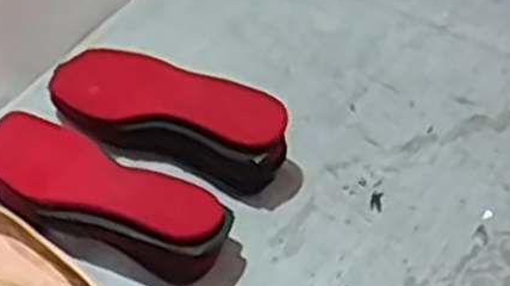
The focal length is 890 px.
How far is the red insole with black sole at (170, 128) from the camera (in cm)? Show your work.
Opposite edges: (56, 68), (286, 157)
Real span ~ 22.9 cm
Span in the image = sqrt((286 - 56)**2 + (157 - 68)**2) = 247 px
Depth = focal length * real span / span in the image = 890 * 22.9 / 247 = 82.5 cm
